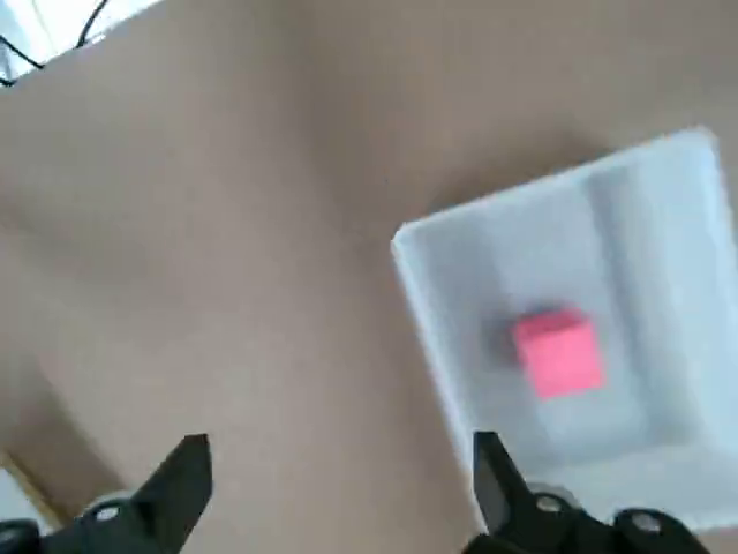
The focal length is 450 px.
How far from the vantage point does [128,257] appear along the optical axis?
0.508 m

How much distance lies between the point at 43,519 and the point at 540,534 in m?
0.730

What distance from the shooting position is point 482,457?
12.5 cm

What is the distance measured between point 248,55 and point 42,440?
0.541 metres

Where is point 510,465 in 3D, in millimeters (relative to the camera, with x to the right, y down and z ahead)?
(37, 49, 116)

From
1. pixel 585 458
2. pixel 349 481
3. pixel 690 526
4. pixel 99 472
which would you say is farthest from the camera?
pixel 99 472

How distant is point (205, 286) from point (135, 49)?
0.852 feet

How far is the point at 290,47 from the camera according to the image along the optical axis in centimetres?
44.3

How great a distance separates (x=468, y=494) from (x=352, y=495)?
0.136 m

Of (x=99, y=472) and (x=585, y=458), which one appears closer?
(x=585, y=458)

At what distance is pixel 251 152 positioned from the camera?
0.467 metres

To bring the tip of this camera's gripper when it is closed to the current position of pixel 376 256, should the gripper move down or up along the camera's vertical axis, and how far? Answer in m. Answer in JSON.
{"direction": "up", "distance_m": 0.078}

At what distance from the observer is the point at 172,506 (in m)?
0.111

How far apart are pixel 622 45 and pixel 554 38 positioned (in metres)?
0.061

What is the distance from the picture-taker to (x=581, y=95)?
41.6 cm

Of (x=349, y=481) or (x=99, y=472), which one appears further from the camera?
(x=99, y=472)

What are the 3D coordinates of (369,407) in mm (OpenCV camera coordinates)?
(-1, 145, 504)

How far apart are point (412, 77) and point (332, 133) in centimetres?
9.4

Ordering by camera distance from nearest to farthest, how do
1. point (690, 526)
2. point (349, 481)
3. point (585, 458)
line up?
point (690, 526) < point (585, 458) < point (349, 481)

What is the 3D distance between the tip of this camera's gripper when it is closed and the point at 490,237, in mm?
335

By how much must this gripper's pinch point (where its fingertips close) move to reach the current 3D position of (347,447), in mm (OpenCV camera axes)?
(-18, 140, 361)

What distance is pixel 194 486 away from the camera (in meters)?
0.126

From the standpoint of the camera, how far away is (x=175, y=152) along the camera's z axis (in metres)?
0.478

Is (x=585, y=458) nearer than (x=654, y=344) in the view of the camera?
No

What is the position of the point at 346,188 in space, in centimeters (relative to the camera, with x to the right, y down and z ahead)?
(-2.5, -9.3, 46.1)

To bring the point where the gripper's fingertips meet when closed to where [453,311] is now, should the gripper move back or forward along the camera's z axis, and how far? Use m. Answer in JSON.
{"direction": "forward", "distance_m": 0.314}

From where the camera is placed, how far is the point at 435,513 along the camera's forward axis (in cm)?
51.7
